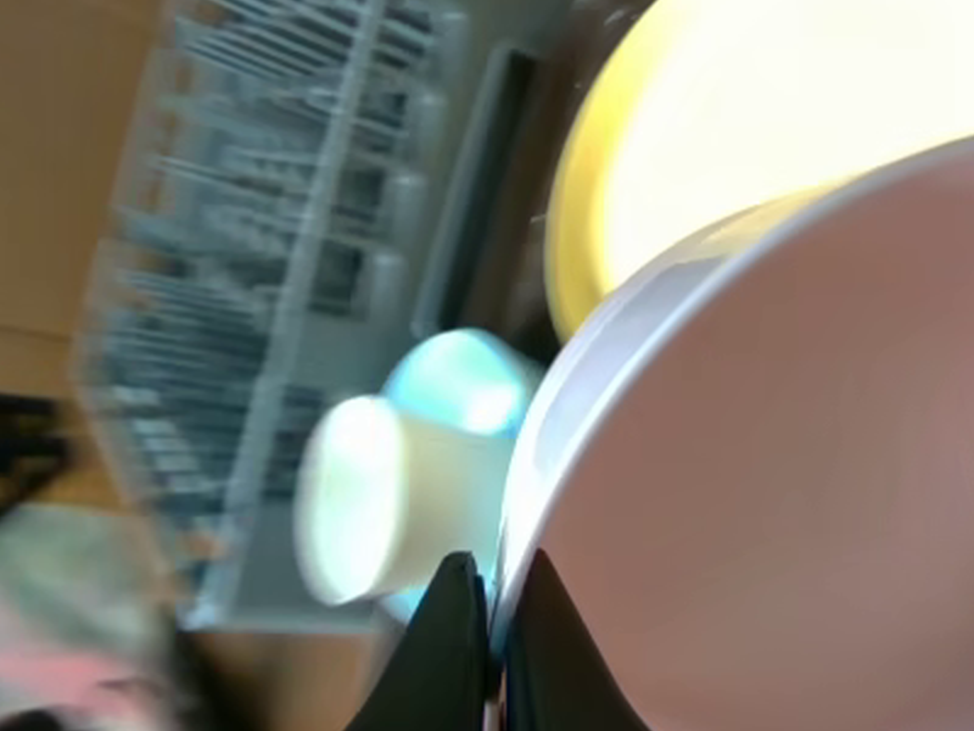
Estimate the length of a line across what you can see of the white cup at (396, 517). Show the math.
Physical size ≈ 6.4 cm
Endpoints: (384, 592), (414, 415)
Apparent size = √((414 − 384)² + (592 − 415)²) = 180 px
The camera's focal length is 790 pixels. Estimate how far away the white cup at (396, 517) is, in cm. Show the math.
Depth = focal length × physical size ÷ apparent size = 790 × 6.4 ÷ 180 = 28.1 cm
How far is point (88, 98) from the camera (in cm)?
90.2
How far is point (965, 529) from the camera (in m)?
0.128
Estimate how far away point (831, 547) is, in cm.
12.8
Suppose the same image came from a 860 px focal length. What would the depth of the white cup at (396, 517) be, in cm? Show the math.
Depth = focal length × physical size ÷ apparent size = 860 × 6.4 ÷ 180 = 30.6 cm
